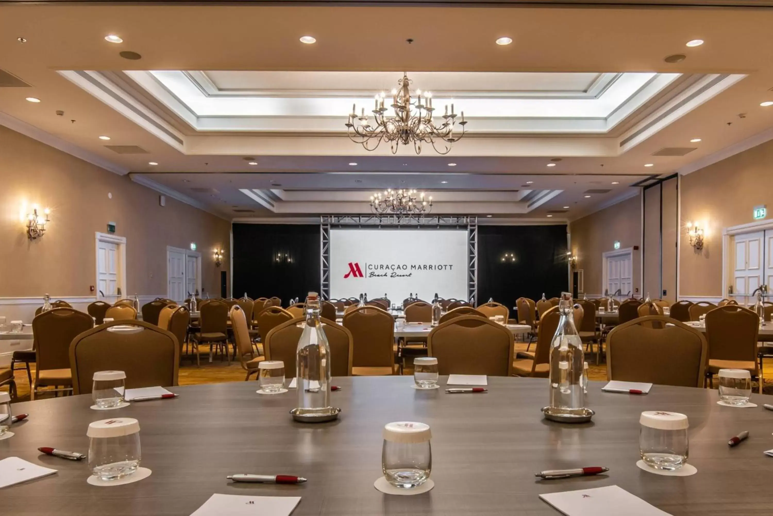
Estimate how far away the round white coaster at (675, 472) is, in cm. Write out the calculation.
Edges: (637, 466), (697, 471)
Real size across the line of sight ≈ 10.8 cm
Size in pixels = √((697 − 637)² + (471 − 466)²) = 60 px
Focal length ≈ 570 px
Distance from the camera = focal length × real size ÷ size in pixels = 570 × 10.8 ÷ 60 = 102.6 cm
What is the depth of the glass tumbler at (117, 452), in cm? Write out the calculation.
Edges: (113, 418), (113, 479)
Real size across the line of sight ≈ 10.8 cm
Size in pixels = 479 − 418 = 61 px
Distance from the camera = focal length × real size ÷ size in pixels = 570 × 10.8 ÷ 61 = 100.9 cm
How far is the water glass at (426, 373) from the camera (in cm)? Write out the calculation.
Edges: (426, 356), (426, 389)
Real size across the line of sight ≈ 10.9 cm
Size in pixels = 389 − 356 = 33 px
Distance from the camera = focal length × real size ÷ size in pixels = 570 × 10.9 ÷ 33 = 188.3 cm
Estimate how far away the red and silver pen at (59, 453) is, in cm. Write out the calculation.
Edges: (37, 448), (85, 458)
Real size across the line of sight ≈ 9.7 cm
Size in pixels = √((85 − 37)² + (458 − 448)²) = 49 px
Distance from the camera = focal length × real size ÷ size in pixels = 570 × 9.7 ÷ 49 = 112.8 cm
